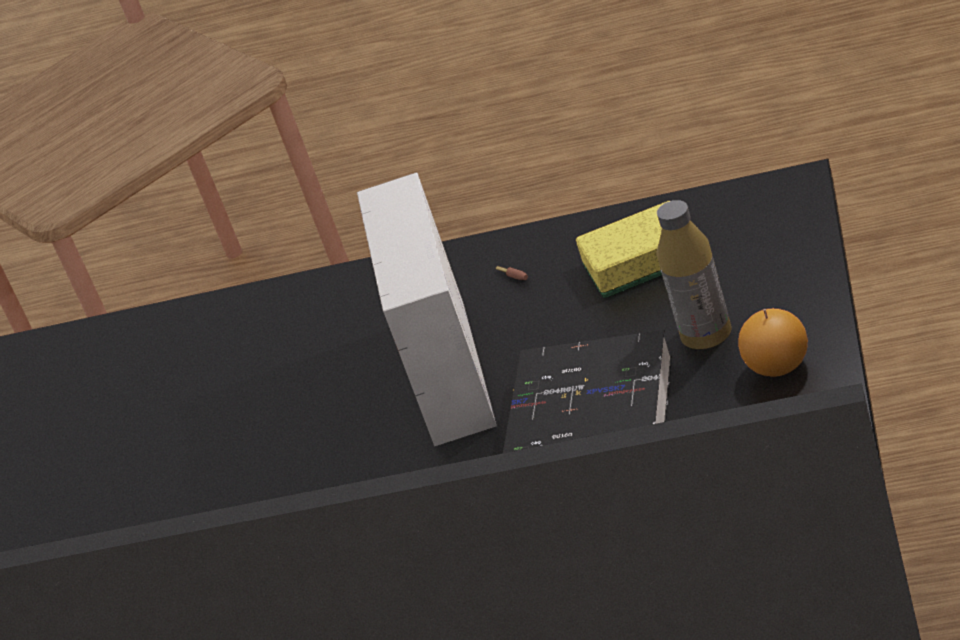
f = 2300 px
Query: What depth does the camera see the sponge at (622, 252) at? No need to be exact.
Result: 2.3 m
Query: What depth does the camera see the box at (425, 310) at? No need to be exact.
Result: 2.1 m
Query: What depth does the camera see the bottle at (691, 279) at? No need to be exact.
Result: 2.2 m
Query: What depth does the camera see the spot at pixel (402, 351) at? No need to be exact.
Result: 2.2 m
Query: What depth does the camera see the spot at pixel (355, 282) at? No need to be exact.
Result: 2.5 m
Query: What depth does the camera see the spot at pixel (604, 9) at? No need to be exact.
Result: 4.1 m
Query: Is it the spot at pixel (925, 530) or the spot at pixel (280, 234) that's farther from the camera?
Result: the spot at pixel (280, 234)
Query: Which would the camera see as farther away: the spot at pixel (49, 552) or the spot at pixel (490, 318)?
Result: the spot at pixel (490, 318)
